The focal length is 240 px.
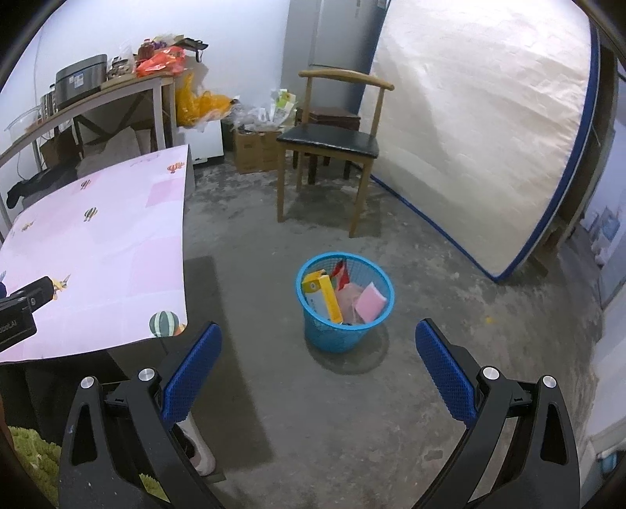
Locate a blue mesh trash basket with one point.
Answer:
(344, 309)

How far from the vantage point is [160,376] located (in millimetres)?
63

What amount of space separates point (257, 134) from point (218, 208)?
558 mm

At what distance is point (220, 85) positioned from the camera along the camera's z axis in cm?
154.3

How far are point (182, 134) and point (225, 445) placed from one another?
176.9 centimetres

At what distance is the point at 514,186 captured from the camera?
2.588 ft

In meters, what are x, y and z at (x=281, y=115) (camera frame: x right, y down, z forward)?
(-0.291, -1.075, 1.555)

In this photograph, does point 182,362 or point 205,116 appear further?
point 205,116

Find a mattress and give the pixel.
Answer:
(488,137)

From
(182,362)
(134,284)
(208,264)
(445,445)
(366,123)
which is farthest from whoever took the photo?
(366,123)

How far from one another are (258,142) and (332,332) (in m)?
1.284

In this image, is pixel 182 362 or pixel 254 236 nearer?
pixel 182 362

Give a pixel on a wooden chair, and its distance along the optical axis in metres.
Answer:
(333, 144), 0.830 metres

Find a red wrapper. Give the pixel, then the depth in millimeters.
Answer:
(340, 271), 630 millimeters

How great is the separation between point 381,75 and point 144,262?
1.734 metres

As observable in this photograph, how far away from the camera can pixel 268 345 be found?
26.35 inches

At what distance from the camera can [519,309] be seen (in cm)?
88.3

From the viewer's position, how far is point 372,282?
66.8 centimetres

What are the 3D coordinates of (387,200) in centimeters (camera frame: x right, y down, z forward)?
(41.4, -36.4, 141.4)

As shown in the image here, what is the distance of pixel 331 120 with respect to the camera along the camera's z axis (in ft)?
3.875

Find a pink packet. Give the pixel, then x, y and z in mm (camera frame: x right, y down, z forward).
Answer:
(370, 299), at (133, 106, 618)

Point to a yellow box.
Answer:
(322, 295)

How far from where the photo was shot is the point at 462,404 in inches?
2.37
